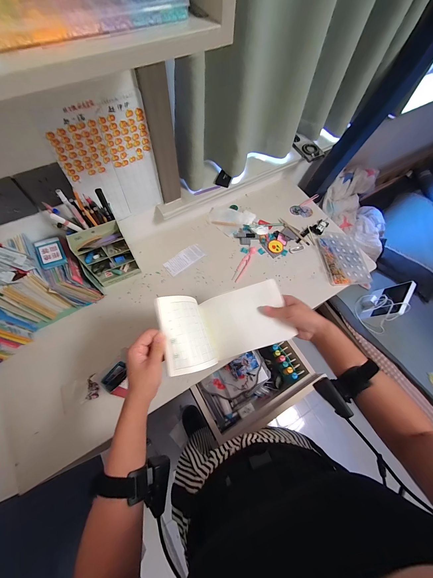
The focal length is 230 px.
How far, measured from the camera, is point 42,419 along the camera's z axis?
0.55 metres

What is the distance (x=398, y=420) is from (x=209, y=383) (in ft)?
1.47

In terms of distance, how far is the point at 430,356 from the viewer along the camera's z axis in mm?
1183

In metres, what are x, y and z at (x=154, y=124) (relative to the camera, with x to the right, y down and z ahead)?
(-0.136, -0.361, 0.513)

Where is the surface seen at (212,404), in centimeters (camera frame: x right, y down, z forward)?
(-1.2, 33.5, 67.8)

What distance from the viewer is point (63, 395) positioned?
58.3 centimetres

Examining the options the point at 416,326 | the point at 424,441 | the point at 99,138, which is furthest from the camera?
the point at 416,326

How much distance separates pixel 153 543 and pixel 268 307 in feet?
3.21

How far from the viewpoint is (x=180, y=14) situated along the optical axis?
23.8 cm

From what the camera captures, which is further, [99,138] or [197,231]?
[197,231]

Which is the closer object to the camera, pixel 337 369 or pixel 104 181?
pixel 337 369

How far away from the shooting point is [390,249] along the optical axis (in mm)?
1213

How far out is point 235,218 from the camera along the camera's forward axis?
839 millimetres

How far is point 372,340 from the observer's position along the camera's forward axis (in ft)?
3.65

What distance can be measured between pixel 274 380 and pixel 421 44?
1.02 m

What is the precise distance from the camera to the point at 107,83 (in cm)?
42.9

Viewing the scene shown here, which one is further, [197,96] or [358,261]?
[358,261]

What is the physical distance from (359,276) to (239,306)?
47.1 cm

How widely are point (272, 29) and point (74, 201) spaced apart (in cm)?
58.6

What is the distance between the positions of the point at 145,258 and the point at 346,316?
3.259 ft

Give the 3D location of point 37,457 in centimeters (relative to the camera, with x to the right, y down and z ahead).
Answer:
(-40.6, 38.1, 53.0)

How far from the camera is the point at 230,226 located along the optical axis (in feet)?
2.74

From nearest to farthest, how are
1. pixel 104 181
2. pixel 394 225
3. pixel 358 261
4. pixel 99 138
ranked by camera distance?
pixel 99 138
pixel 104 181
pixel 358 261
pixel 394 225
